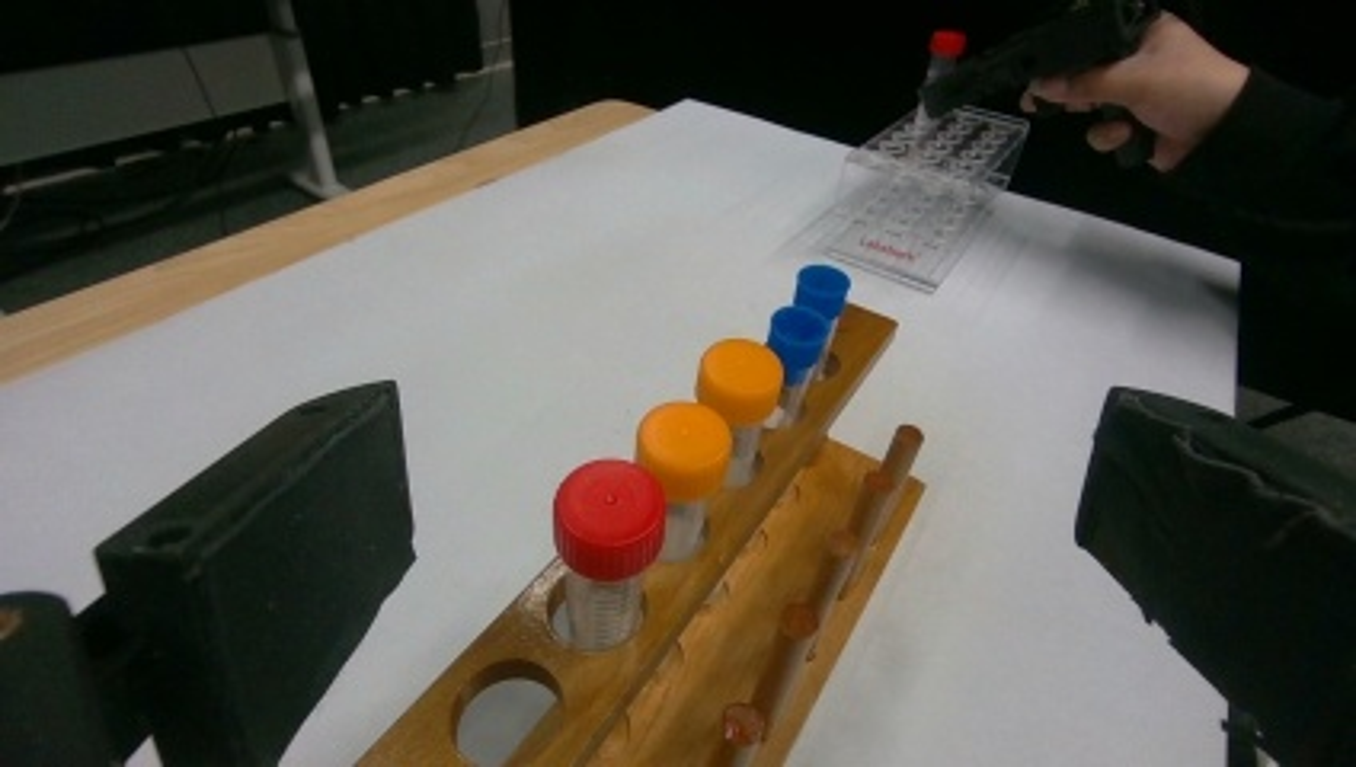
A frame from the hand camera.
If the arm drove the camera straight at either of the red cap at pixel (609, 493) or the short blue-capped tube at pixel (797, 333) at the same speed, which would leave more time to stop before impact?
Answer: the short blue-capped tube
If this picture were rotated 90 degrees clockwise, which of the short blue-capped tube at pixel (797, 333) or the red cap at pixel (609, 493) would be further left?
Answer: the red cap
If you scatter-plot the objects' pixel coordinates on matplotlib's default y-up axes without inverting them, which of the short blue-capped tube at pixel (797, 333) or the red cap at pixel (609, 493) is plotted higher?
Answer: the red cap
